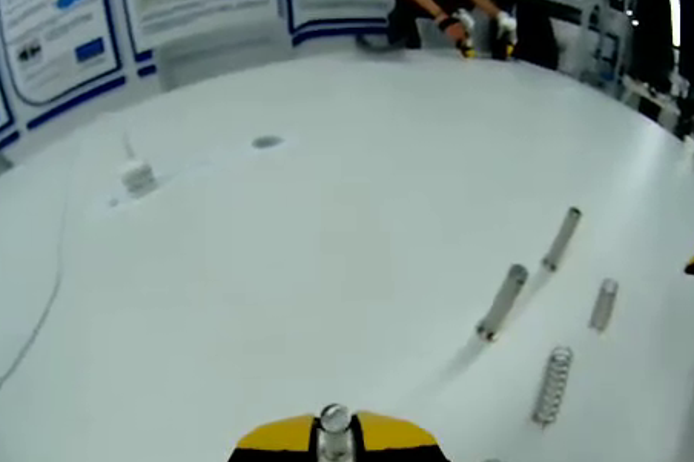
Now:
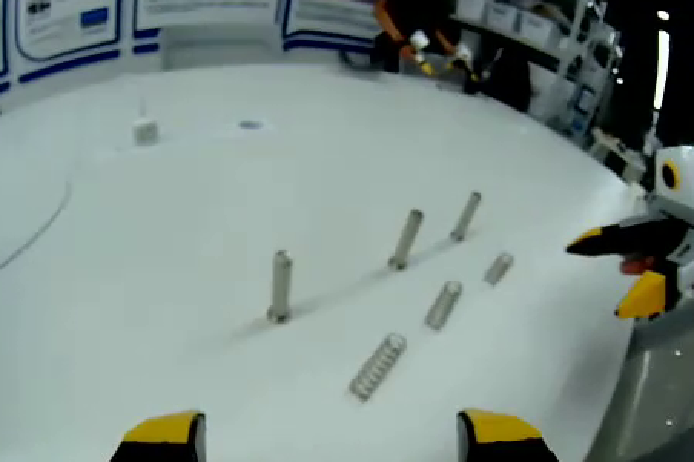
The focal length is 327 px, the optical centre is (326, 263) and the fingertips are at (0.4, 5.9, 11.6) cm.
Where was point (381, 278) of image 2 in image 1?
[466, 358]
